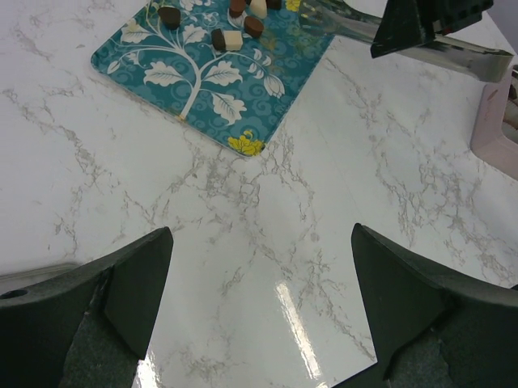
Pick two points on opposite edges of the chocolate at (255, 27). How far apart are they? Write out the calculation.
Physical size ≈ 3.1 cm
Edges: (245, 22), (262, 31)
Size in the image = √((262 − 245)² + (31 − 22)²) = 19 px
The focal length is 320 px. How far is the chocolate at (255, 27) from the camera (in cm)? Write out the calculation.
Depth = focal length × physical size / size in the image = 320 × 3.1 / 19 = 52.2 cm
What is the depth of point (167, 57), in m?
0.46
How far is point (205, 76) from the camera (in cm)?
46.2
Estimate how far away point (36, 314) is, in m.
0.06
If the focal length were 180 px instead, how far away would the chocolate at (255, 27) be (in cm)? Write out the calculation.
Depth = focal length × physical size / size in the image = 180 × 3.1 / 19 = 29.4 cm
